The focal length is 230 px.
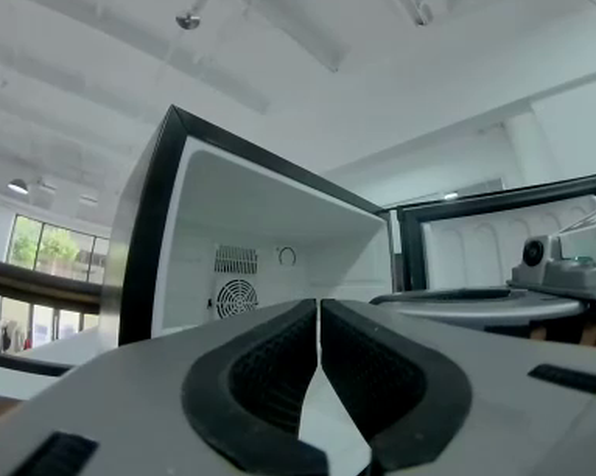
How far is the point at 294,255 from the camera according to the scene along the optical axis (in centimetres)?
54.1

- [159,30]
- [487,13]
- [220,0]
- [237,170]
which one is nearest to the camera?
[237,170]

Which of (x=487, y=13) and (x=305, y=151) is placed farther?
(x=305, y=151)

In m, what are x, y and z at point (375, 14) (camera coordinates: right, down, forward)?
(0.878, -2.551, 1.858)

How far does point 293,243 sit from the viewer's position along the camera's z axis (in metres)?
0.523

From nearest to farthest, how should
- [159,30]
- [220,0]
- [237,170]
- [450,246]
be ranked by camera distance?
1. [237,170]
2. [450,246]
3. [220,0]
4. [159,30]

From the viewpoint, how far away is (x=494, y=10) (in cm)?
121.2

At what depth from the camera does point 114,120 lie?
3.595 m

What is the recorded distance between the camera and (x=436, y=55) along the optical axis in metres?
1.761

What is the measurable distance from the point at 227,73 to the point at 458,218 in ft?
12.330

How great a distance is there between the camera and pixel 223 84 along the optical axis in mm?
3105

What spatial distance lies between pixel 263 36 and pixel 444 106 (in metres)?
2.362

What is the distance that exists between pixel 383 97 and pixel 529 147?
200.7 cm

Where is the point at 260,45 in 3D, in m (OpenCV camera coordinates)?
(-0.551, -2.494, 2.440)

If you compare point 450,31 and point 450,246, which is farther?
point 450,31

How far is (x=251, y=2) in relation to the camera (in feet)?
5.771

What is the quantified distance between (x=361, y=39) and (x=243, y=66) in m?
1.718

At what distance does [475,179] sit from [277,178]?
13.693ft

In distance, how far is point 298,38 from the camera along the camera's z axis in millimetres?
2206

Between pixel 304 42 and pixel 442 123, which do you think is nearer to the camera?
pixel 442 123

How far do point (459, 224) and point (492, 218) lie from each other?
63mm

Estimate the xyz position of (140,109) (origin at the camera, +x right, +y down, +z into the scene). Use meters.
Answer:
(-2.896, -2.159, 3.417)

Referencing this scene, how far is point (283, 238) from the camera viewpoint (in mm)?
482
